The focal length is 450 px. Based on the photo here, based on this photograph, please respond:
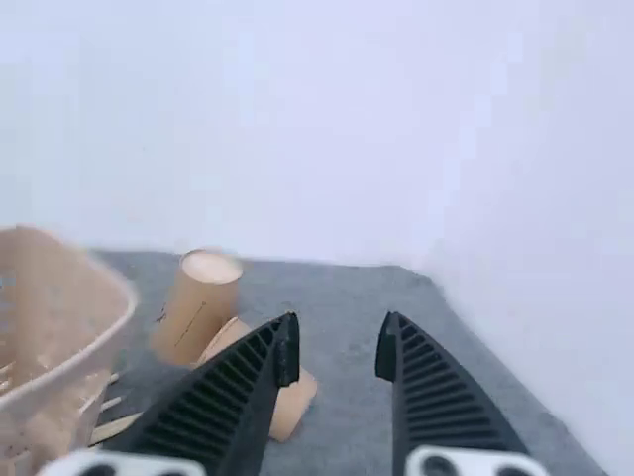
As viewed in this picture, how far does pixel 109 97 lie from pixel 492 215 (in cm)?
52.0

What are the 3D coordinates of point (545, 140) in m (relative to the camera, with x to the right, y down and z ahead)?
(0.301, -0.121, 0.584)

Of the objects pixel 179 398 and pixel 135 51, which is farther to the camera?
pixel 135 51

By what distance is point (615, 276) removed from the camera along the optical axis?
19.27 inches

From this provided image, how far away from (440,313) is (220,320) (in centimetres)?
34.4

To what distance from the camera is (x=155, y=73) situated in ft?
1.642

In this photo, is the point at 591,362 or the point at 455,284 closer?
the point at 591,362

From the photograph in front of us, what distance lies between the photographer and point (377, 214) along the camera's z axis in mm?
703

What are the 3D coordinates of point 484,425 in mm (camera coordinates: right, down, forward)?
(33, 36, 86)

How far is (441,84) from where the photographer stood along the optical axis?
0.630 meters

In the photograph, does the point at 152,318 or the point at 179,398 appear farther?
the point at 152,318

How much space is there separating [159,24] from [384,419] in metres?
0.462

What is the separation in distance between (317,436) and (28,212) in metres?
0.412

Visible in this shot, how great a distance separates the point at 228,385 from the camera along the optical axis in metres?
0.097

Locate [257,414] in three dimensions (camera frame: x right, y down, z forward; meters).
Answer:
(-0.012, 0.040, 0.100)

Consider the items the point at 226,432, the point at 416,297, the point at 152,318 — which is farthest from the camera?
the point at 416,297

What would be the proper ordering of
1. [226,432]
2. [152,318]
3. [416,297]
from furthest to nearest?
1. [416,297]
2. [152,318]
3. [226,432]

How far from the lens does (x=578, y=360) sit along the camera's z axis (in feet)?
1.686

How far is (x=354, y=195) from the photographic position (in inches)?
26.41

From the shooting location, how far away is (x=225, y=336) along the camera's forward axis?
0.364 metres

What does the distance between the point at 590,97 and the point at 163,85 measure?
1.633 feet

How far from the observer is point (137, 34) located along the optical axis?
0.476m

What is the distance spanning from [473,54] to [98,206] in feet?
1.748
